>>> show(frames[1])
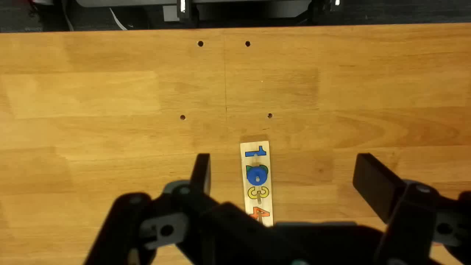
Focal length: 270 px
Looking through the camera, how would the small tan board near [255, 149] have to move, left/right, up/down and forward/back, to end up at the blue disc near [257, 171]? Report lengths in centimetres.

Right: 0.4 centimeters / down: 4.3 centimeters / forward: 0.6 centimeters

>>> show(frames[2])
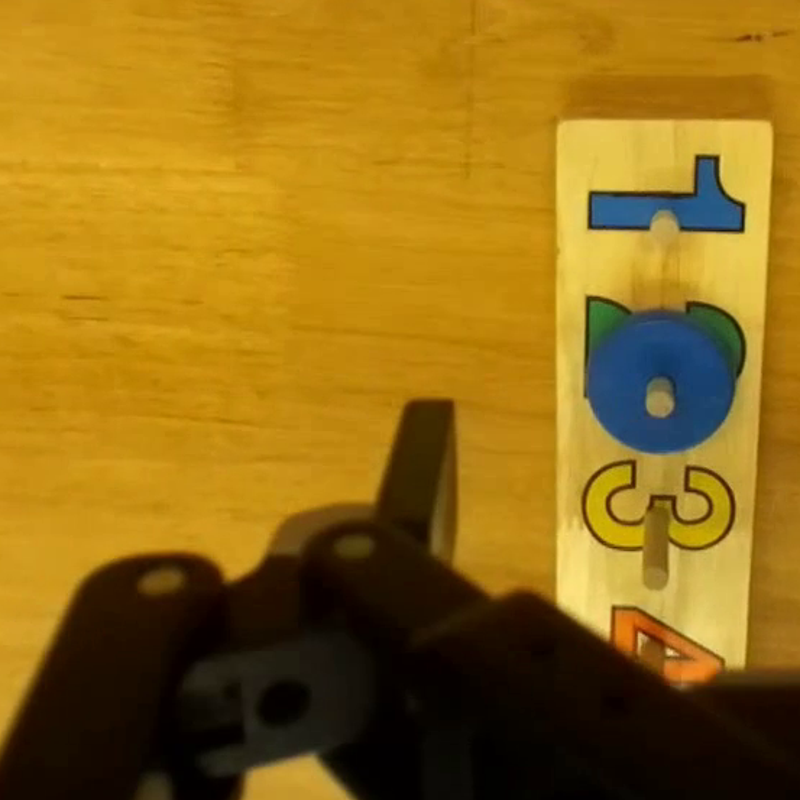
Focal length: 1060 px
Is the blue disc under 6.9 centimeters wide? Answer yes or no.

Yes

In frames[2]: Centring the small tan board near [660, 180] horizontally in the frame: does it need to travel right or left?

Left

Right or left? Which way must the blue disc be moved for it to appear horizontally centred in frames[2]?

Left

